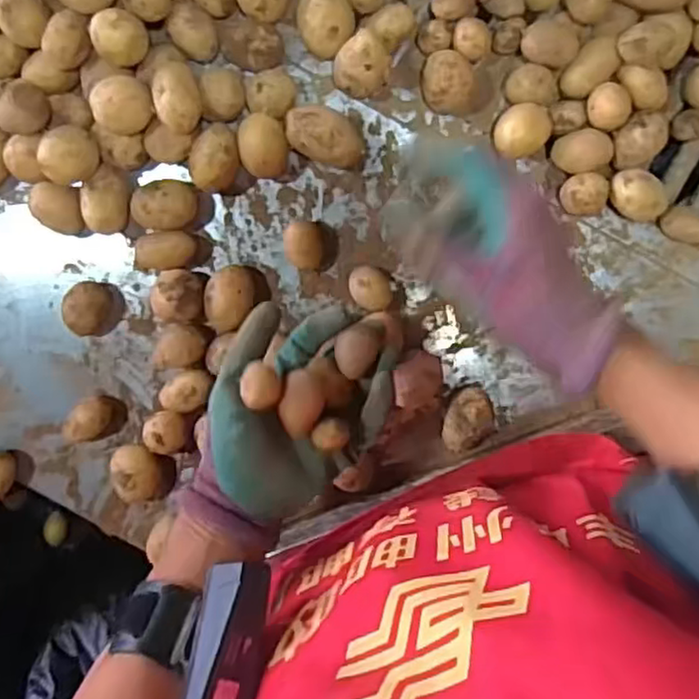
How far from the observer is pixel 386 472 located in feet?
1.81

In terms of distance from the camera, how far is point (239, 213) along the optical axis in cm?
53.5

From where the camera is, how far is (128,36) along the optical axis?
1.488ft

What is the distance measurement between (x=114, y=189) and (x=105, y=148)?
3.2 centimetres

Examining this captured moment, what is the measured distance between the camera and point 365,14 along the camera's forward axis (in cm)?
48.6

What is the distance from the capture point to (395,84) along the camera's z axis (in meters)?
0.51

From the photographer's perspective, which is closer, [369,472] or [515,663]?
[515,663]

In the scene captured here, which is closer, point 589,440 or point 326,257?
point 589,440

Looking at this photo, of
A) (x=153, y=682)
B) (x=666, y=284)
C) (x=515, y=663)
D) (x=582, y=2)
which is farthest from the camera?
(x=666, y=284)

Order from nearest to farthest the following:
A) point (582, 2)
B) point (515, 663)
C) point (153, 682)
point (515, 663), point (153, 682), point (582, 2)

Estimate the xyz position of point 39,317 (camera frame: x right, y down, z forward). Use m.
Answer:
(-0.255, -0.031, 0.552)

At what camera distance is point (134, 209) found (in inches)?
19.90

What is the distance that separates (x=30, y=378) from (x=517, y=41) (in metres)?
0.48

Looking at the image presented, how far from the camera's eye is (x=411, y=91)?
50.4 cm

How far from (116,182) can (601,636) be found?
44.4 centimetres

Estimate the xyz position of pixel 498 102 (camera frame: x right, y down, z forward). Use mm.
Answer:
(122, -203, 507)

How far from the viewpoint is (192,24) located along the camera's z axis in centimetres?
47.2

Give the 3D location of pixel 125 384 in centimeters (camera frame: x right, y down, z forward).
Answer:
(-18.4, 2.4, 55.8)

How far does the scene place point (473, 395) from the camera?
0.52 metres

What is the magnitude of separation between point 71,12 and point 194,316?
0.794ft

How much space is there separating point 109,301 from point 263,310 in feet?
0.61

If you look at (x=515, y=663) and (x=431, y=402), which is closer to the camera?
(x=515, y=663)

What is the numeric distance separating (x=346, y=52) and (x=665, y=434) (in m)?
0.34
